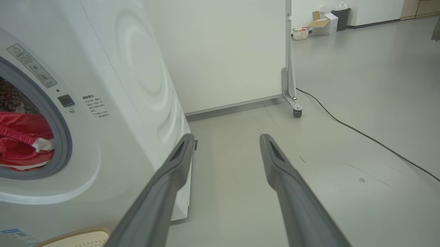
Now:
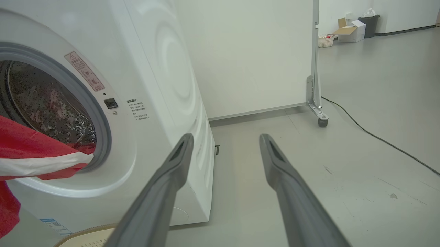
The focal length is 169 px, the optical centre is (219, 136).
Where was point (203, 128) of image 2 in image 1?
[178, 123]
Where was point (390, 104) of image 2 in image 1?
[359, 94]
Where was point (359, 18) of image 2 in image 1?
[331, 11]
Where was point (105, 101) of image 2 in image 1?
[59, 98]
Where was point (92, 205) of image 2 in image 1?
[59, 212]
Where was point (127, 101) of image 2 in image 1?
[83, 98]
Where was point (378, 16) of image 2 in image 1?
[349, 9]
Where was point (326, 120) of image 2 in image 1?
[300, 111]
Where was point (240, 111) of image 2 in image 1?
[217, 104]
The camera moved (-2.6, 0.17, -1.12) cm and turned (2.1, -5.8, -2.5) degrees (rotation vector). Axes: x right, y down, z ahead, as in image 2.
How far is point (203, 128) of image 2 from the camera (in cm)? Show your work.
In image 1: (178, 123)
Lens distortion: small
Corrected for the turn = (178, 123) rotated by (-2.1, 5.8, 2.5) degrees = (196, 128)
Parallax in x = 196 - 203 = -7 px, too small to triangulate
Depth by eye ≈ 70.6 cm
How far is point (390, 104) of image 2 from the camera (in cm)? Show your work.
In image 1: (359, 94)
Lens distortion: too large to triangulate
Depth by eye ≈ 88.8 cm
